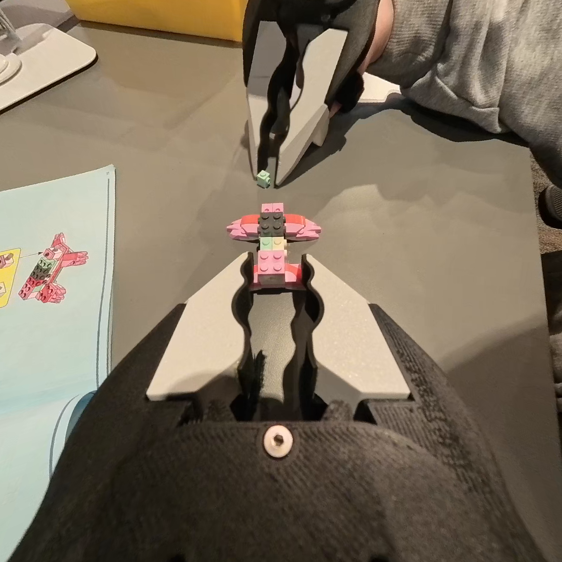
What distance separates the pink-and-red brick-built lego model near (273, 240) from the camera?
15.6 cm.
What distance separates point (29, 512) from the camera?
10.1 cm.
What distance separates point (66, 263) from the camera?
17.8 cm.
What distance separates point (150, 147) from the camera?
22.8 cm.
